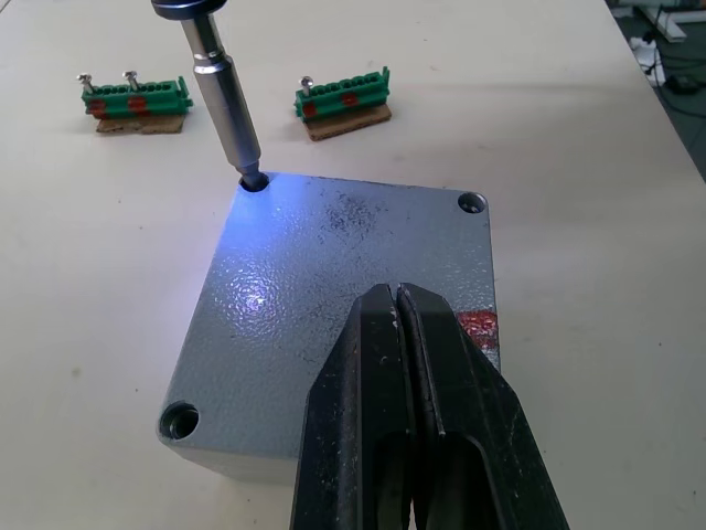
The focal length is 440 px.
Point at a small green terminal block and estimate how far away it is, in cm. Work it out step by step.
Pixel: (329, 99)
Endpoints: (296, 108), (388, 84)
Apparent size = sqrt((388 - 296)^2 + (108 - 84)^2) = 95 px
Physical size: about 4.6 cm
Depth = focal length * physical size / apparent size = 440 * 4.6 / 95 = 21.3 cm
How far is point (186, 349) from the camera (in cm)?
9.7
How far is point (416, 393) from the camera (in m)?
0.067
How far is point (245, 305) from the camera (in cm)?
10.3
